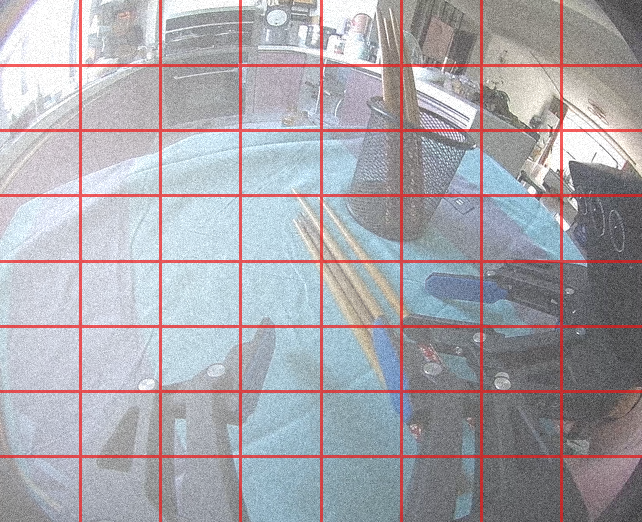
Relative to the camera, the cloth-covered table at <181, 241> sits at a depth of 16 centimeters.
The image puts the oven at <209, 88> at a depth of 168 centimeters.
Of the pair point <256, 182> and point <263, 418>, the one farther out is point <256, 182>.
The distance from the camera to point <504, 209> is 29 centimeters.
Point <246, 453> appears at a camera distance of 9 centimeters.
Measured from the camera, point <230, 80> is 170 centimeters away.
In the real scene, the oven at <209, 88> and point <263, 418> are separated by 249 centimeters, point to point.
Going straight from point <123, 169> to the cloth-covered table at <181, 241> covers 16 centimeters.
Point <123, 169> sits 20 centimeters from the camera.
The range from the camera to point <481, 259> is 20 centimeters.
